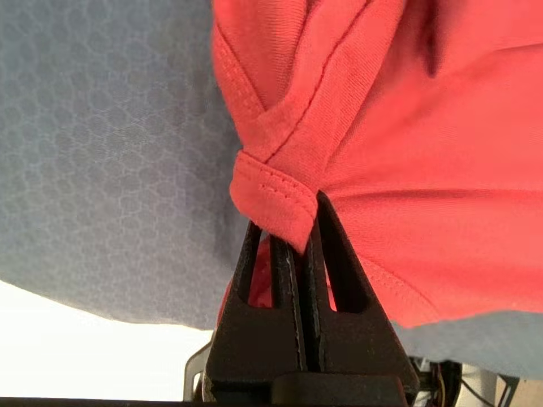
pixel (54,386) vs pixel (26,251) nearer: Pixel (26,251).
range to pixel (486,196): 13.9 cm.
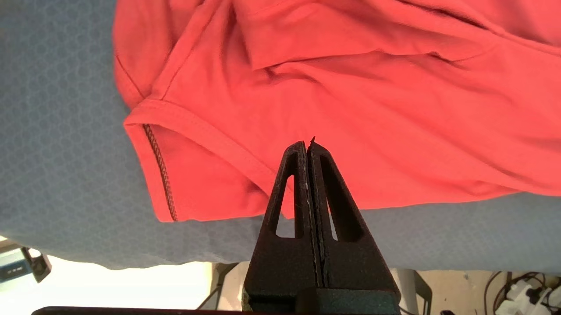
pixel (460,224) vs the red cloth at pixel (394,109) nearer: The red cloth at pixel (394,109).
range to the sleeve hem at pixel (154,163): 18.1 cm.
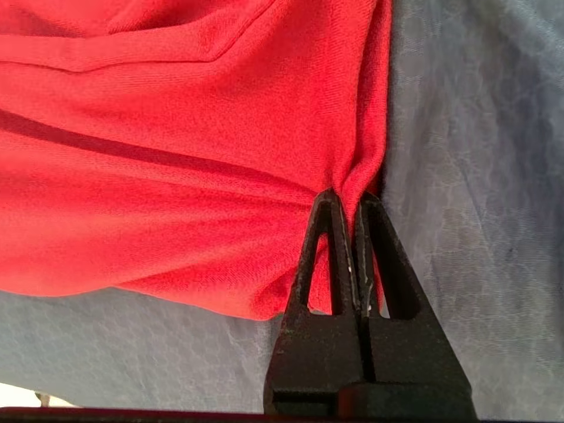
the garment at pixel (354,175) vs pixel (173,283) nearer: The garment at pixel (354,175).
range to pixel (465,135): 11.6 cm.
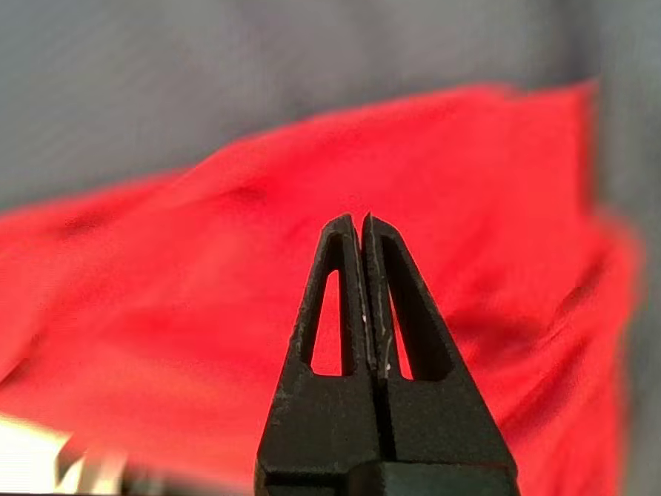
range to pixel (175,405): 25.1 cm.
